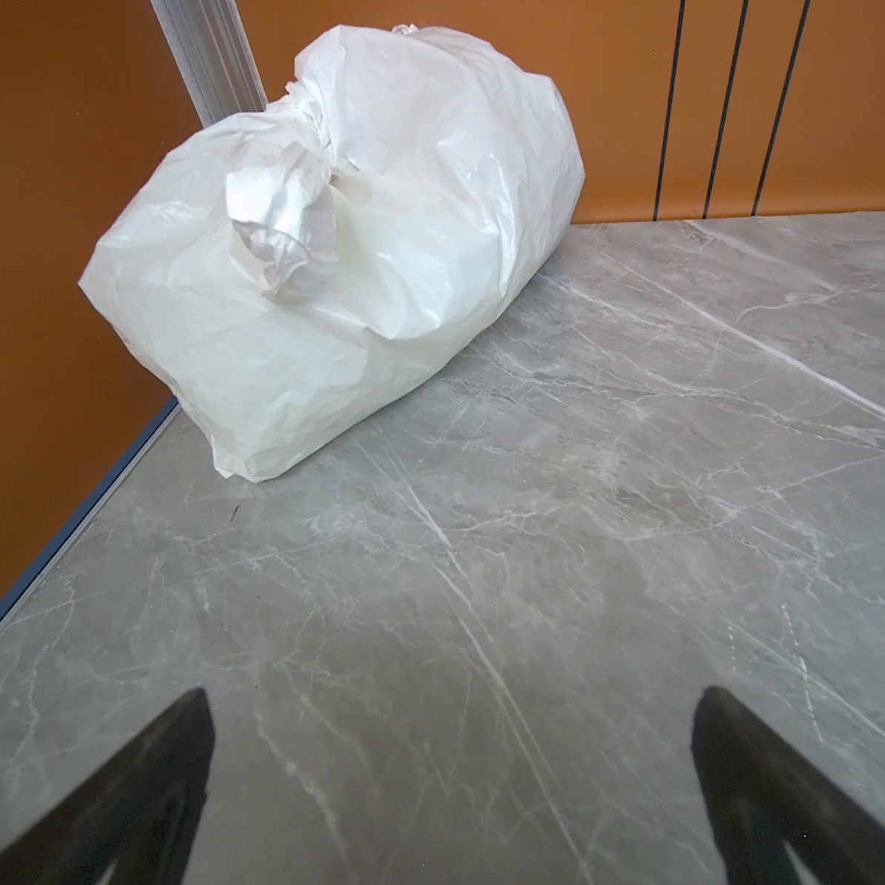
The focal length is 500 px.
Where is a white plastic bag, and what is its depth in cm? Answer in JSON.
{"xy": [417, 231], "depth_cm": 21.0}
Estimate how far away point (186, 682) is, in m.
0.18
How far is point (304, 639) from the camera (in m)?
0.19
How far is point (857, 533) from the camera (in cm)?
18.7
